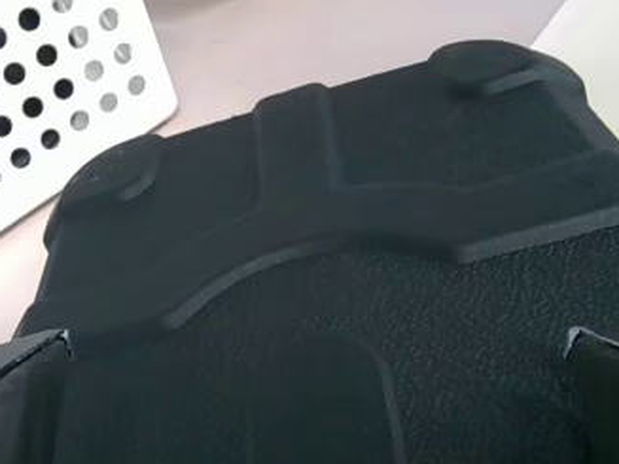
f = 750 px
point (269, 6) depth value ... 37 centimeters
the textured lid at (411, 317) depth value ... 11 centimeters
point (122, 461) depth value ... 11 centimeters
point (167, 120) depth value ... 32 centimeters
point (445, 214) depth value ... 13 centimeters
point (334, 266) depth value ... 13 centimeters
